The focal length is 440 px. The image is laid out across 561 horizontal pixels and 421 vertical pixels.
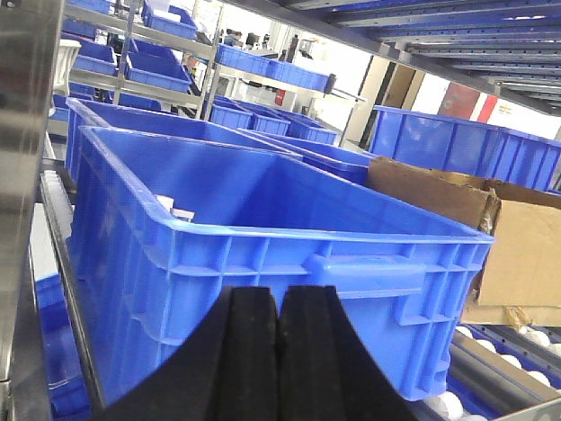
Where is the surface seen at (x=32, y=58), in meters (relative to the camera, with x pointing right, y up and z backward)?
(-0.120, 0.073, -0.211)

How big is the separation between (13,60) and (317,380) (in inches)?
8.21

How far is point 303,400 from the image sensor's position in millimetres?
77

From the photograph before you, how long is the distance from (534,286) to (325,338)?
0.728 metres

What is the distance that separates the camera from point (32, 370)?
36.0cm

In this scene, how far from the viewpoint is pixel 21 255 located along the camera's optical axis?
24.9 centimetres

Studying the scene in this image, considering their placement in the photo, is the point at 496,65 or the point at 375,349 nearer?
the point at 375,349

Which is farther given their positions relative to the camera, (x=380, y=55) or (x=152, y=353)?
(x=380, y=55)

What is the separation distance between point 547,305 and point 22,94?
2.550 feet

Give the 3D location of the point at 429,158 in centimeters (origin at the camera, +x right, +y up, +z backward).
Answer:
(37.2, 13.0, -111.9)

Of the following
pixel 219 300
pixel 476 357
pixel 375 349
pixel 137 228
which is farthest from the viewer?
pixel 476 357

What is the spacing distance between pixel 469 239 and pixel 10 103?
367mm

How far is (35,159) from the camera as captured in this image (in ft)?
0.758

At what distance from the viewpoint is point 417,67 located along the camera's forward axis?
1.172 metres

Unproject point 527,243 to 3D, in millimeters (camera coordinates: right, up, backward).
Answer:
(363, -48, -671)

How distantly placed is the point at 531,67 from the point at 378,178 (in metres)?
0.521

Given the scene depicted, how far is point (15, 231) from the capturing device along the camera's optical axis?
0.792 ft

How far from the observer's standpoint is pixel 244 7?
0.905 meters

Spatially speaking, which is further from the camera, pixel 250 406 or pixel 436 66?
pixel 436 66

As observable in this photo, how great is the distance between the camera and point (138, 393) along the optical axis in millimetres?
73

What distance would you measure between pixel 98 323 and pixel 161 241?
16.6 cm

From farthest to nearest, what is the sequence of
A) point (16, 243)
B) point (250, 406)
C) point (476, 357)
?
point (476, 357) > point (16, 243) > point (250, 406)

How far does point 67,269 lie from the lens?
51.8 cm
